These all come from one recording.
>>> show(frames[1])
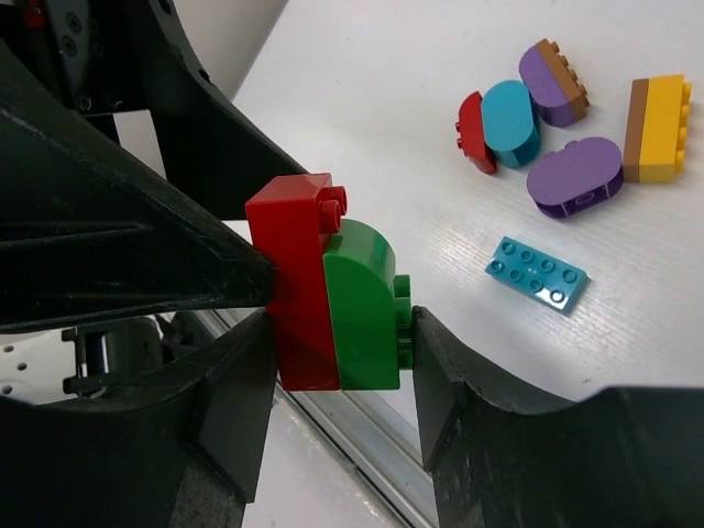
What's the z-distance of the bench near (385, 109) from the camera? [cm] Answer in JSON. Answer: {"answer_cm": 44.9}
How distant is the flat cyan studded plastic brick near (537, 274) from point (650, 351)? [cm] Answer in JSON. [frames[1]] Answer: {"answer_cm": 8.5}
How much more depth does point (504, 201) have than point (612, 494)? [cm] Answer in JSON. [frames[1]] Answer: {"answer_cm": 32.0}
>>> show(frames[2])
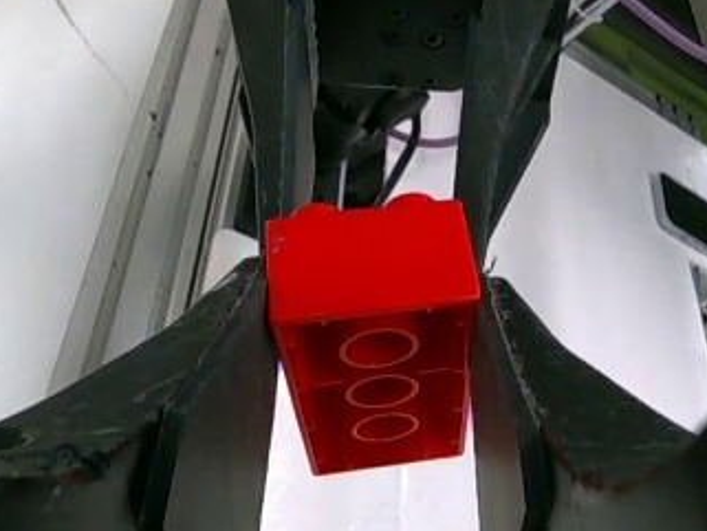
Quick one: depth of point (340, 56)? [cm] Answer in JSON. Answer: {"answer_cm": 22.8}
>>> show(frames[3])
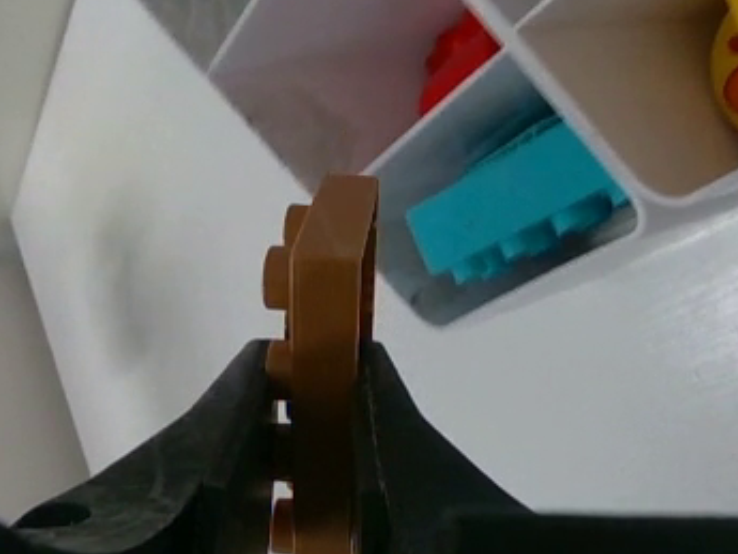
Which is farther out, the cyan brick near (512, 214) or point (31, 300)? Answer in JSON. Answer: {"answer": "point (31, 300)"}
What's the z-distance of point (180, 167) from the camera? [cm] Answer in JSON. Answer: {"answer_cm": 56.1}
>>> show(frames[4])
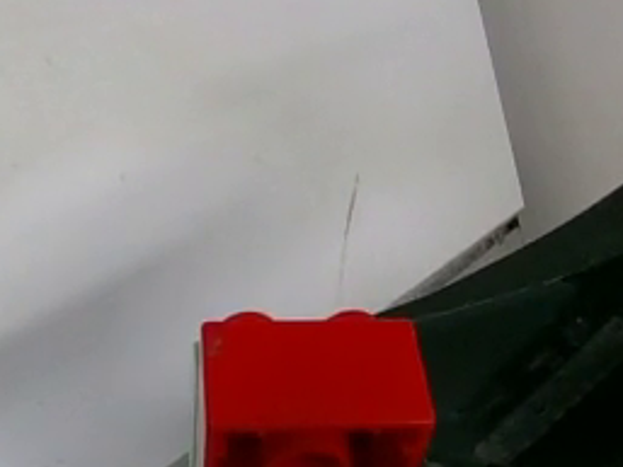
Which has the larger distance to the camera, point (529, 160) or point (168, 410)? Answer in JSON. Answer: {"answer": "point (529, 160)"}
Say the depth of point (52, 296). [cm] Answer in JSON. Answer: {"answer_cm": 40.6}
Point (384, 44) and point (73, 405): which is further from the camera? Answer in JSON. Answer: {"answer": "point (384, 44)"}
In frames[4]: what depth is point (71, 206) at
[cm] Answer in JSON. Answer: {"answer_cm": 42.1}
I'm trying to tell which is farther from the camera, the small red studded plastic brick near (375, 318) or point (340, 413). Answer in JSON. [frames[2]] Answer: {"answer": "point (340, 413)"}
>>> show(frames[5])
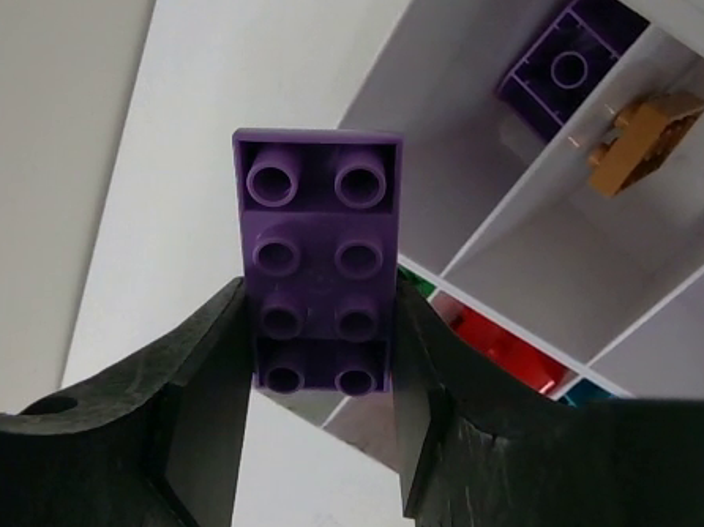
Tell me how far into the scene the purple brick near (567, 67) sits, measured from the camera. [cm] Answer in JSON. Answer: {"answer_cm": 22.4}
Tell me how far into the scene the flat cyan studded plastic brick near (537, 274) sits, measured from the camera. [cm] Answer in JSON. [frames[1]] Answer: {"answer_cm": 30.9}
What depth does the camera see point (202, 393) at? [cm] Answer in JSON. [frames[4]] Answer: {"answer_cm": 13.5}
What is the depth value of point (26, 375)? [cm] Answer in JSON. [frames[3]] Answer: {"answer_cm": 99.4}
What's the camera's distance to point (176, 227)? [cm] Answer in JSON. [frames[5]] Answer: {"answer_cm": 47.5}
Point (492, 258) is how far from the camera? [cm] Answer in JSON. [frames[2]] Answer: {"answer_cm": 69.3}
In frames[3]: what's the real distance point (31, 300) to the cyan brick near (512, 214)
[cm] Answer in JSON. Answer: {"answer_cm": 93.2}
